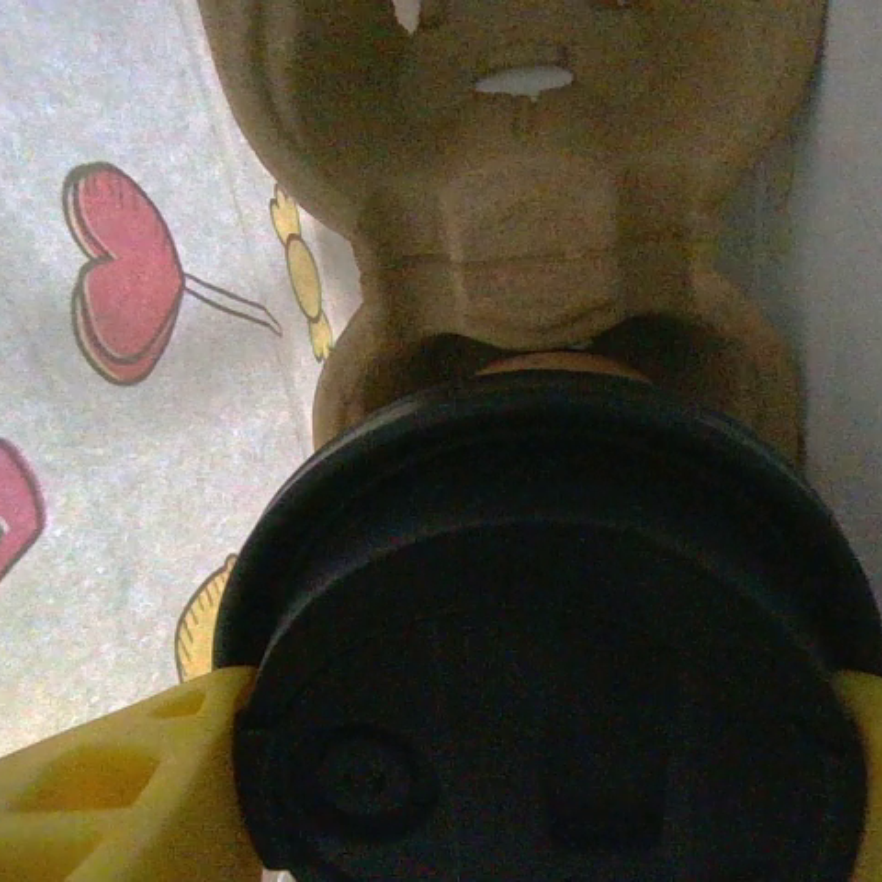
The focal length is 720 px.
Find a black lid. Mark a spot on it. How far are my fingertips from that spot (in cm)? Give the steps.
Where the fingertips would meet: pixel (548, 715), depth ≈ 9.3 cm
Black lid: pixel (544, 610), depth ≈ 7.4 cm
Forward = object depth − fingertip depth = 7.4 − 9.3 = -1.9 cm
Right of the fingertips ≈ -0.1 cm
Down from the fingertips ≈ -1.8 cm
Distance = √(forward² + right² + down²) = √((-1.9)² + (-0.1)² + (-1.8)²) = 2.6 cm
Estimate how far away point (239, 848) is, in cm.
7.9
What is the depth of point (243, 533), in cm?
13.3
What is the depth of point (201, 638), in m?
0.120
